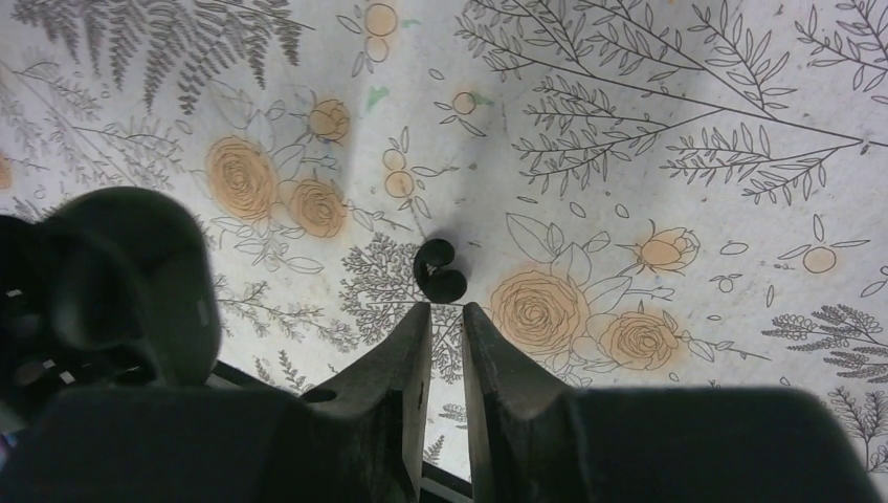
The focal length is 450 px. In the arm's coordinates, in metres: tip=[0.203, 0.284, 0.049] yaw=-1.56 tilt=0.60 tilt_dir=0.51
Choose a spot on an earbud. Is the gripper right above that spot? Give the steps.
Earbud: pixel (442, 283)
Going straight down, the gripper lands at: (480, 265)
Error right in the image ≈ -0.014 m
Error up in the image ≈ -0.007 m
Image right, in the arm's axes = (cos(yaw), sin(yaw)) = (cos(-1.56), sin(-1.56)) = (0.011, -1.000)
Image up, in the arm's axes = (-sin(yaw), cos(yaw)) = (1.000, 0.011)
Move = error right × image right + error up × image up = -0.014 × (0.011, -1.000) + (-0.007) × (1.000, 0.011) = (-0.007, 0.014) m
Goal = tip + move = (0.203, 0.284) + (-0.007, 0.014) = (0.196, 0.298) m
Distance to move = √((-0.007)² + 0.014²) = 0.016 m
Lined up (within 0.02 m)? 0.016 < 0.02, so yes
